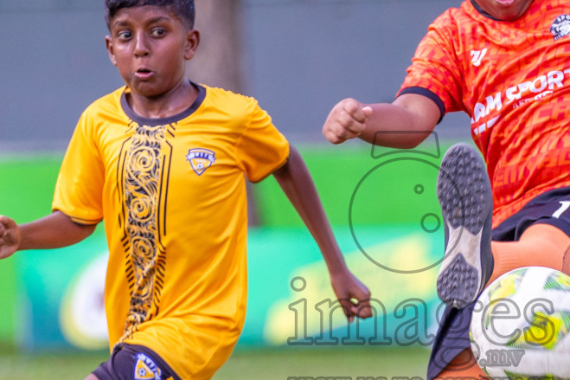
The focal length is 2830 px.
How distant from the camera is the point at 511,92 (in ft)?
23.6

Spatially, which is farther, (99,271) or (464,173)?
(99,271)

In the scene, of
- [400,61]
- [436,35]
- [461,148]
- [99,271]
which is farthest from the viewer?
[400,61]

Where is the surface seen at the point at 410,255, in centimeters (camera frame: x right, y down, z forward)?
(101, 53, 2272)

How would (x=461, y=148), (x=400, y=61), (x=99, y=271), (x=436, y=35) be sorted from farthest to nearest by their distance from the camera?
(x=400, y=61), (x=99, y=271), (x=436, y=35), (x=461, y=148)

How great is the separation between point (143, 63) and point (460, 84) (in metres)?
0.83

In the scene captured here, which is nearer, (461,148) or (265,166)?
(461,148)

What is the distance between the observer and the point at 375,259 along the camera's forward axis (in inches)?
880

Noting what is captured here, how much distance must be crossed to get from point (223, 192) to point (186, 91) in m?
0.32

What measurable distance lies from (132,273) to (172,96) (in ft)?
1.60

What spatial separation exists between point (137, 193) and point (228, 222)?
306 millimetres

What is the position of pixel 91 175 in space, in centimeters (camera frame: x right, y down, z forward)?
(-52, -4, 763)

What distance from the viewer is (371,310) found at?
7.90m

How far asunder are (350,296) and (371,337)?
14.2 meters

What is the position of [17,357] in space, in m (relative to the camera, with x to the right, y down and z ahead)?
(-2.17, 1.36, 23.13)

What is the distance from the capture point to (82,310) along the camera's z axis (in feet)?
71.8

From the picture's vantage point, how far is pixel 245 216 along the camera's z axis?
7965 millimetres

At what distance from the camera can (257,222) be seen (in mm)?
24024

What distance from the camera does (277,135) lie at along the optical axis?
778cm

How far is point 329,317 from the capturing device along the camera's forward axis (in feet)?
70.7

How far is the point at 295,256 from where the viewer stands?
71.8ft

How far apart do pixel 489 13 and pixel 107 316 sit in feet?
4.43

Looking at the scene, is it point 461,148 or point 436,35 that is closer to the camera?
point 461,148
